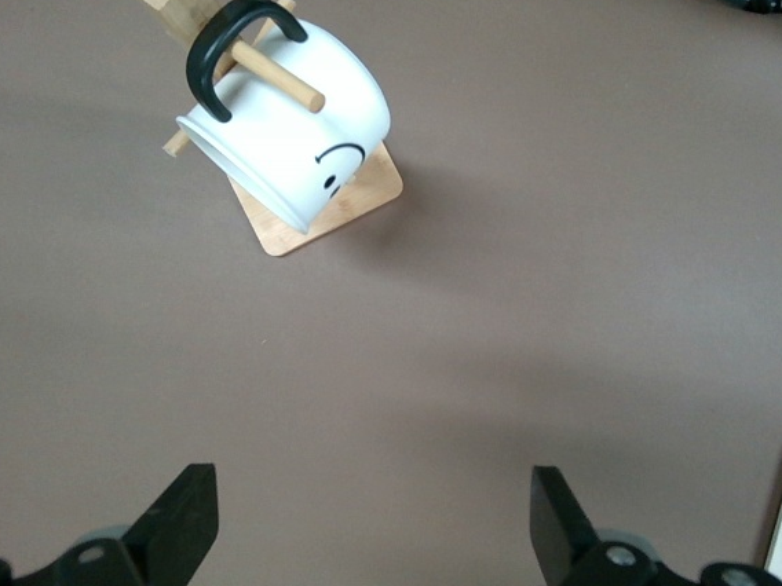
Q1. Is the gap between the fingertips and the cup @ [293, 135] smaller than 34 centimetres? Write 1 for yes and 0 for no.
A1. 1

